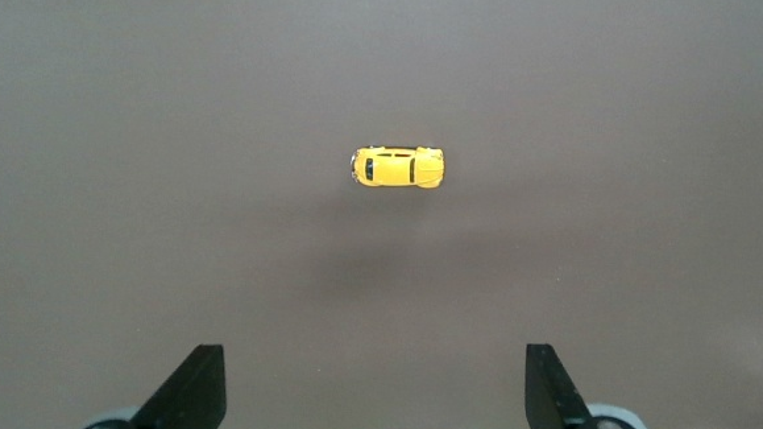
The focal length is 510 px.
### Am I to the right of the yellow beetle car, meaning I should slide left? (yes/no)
Yes.

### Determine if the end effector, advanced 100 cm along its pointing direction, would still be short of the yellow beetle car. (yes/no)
No.

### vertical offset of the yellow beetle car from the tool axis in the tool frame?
Up 1.7 cm.

